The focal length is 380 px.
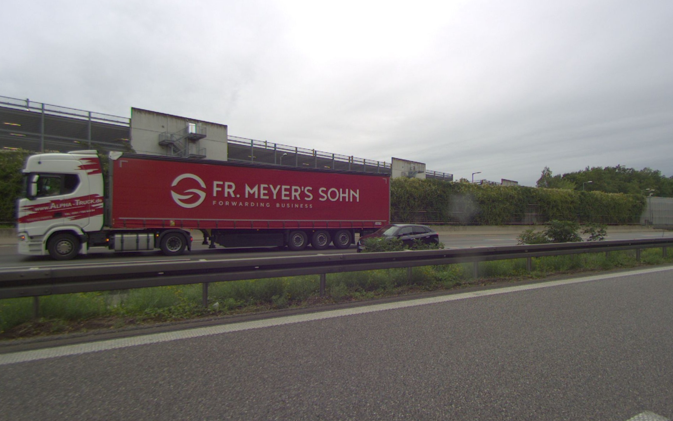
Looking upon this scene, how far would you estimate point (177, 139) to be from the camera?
54.1 metres

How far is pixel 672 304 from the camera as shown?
639 centimetres

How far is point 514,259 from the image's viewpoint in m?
10.2

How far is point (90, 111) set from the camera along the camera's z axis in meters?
46.9

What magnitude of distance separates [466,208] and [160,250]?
1172 inches

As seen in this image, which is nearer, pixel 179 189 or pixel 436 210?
pixel 179 189

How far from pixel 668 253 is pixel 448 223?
2131 cm

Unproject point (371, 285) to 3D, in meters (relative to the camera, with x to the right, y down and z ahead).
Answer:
(0.67, 1.42, 7.50)

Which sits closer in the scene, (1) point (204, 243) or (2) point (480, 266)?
(2) point (480, 266)

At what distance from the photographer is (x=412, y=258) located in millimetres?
7341

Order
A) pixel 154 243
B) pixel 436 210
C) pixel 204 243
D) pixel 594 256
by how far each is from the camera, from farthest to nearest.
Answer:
pixel 436 210
pixel 204 243
pixel 154 243
pixel 594 256

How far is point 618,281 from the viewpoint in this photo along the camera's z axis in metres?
8.41

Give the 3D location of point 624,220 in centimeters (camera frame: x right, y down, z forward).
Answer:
(4014, 127, 5360)

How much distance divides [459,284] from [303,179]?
40.3ft

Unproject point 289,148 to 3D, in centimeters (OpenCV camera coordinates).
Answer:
(-848, -1058, 6791)

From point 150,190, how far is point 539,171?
264 feet

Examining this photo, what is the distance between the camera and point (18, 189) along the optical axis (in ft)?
67.6

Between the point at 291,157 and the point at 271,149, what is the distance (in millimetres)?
7419

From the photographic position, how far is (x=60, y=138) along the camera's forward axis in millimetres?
54915

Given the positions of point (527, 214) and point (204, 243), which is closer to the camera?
point (204, 243)

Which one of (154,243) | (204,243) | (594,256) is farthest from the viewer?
(204,243)

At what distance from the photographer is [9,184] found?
2022 cm

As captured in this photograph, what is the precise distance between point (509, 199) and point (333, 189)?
2868 cm
